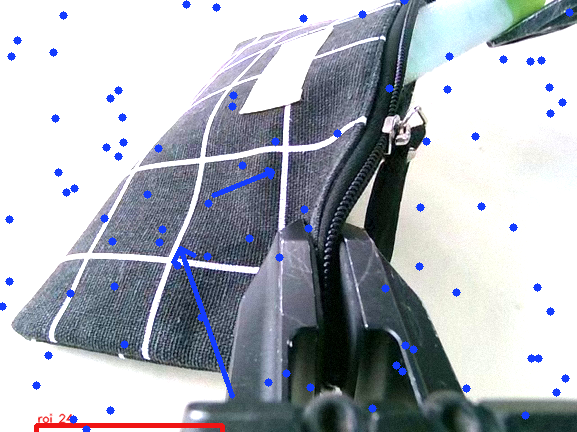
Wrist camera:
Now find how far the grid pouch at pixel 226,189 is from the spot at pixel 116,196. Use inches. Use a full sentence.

The 3D distance between the spot at pixel 116,196 and the grid pouch at pixel 226,189 comes to 2.0 inches.

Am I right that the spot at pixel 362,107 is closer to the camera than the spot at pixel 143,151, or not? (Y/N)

Y.

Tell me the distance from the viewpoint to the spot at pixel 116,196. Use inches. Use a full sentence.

The distance between the lens and the spot at pixel 116,196 is 5.6 inches.

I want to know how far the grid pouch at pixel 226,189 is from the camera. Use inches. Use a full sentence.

The grid pouch at pixel 226,189 is at a depth of 4.9 inches.

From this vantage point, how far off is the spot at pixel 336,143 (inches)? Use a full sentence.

The range from the camera to the spot at pixel 336,143 is 4.2 inches.

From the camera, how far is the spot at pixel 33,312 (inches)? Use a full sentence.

The spot at pixel 33,312 sits 4.8 inches from the camera.

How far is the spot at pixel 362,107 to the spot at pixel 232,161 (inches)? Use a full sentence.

Taking depth into account, the spot at pixel 362,107 and the spot at pixel 232,161 are 1.9 inches apart.

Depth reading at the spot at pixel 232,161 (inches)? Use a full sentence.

The camera is separated from the spot at pixel 232,161 by 5.0 inches.

